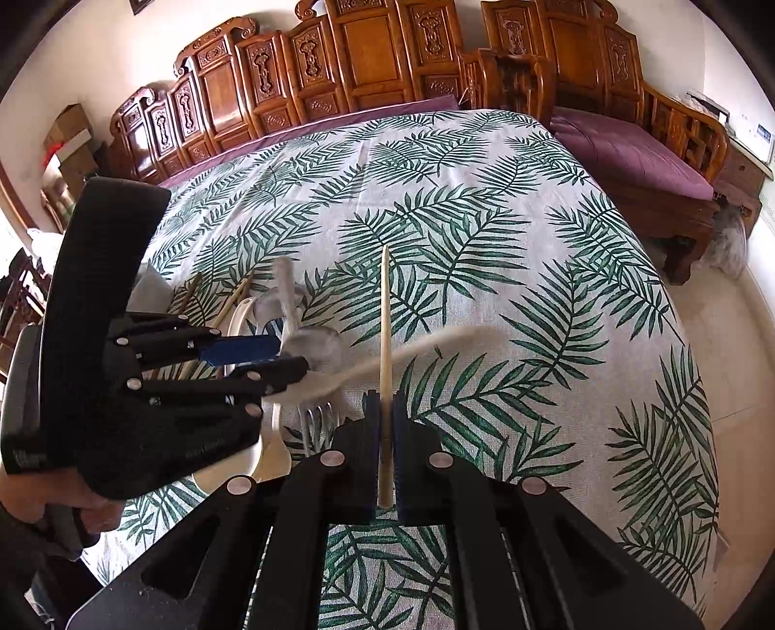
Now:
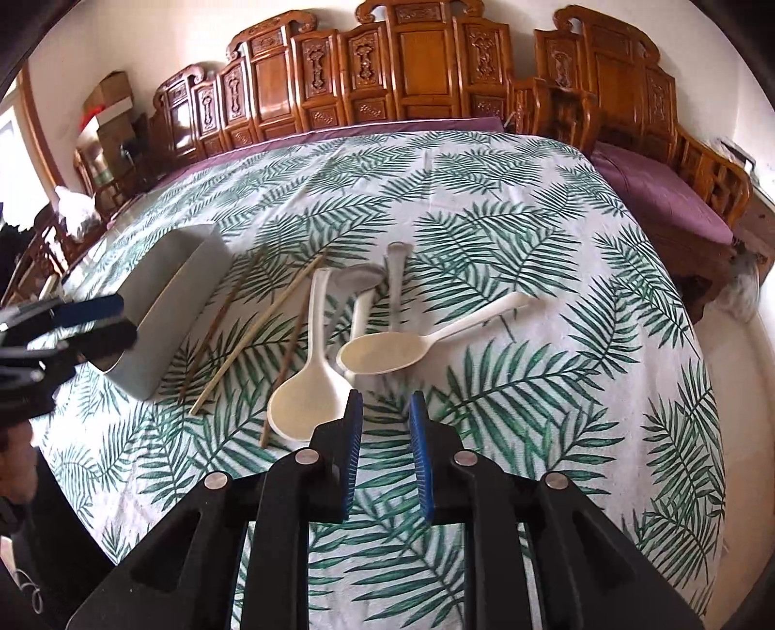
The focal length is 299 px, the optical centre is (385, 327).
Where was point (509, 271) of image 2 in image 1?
[440, 270]
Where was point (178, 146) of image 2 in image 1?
[139, 169]
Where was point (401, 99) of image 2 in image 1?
[351, 91]
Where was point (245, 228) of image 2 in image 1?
[185, 256]
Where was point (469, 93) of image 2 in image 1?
[420, 75]
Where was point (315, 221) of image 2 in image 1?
[245, 240]
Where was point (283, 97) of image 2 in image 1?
[234, 106]
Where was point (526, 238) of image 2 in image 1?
[463, 226]
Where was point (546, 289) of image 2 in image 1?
[484, 285]
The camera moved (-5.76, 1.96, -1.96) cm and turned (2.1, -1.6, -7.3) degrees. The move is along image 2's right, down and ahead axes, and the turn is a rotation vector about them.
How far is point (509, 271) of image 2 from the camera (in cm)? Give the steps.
Match in image 1: (440, 270)
Lens distortion: too large to triangulate
Estimated depth ~ 25.1 cm
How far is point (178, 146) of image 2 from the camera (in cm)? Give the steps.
Match in image 1: (139, 169)
Lens distortion: too large to triangulate
Estimated depth ~ 125.4 cm
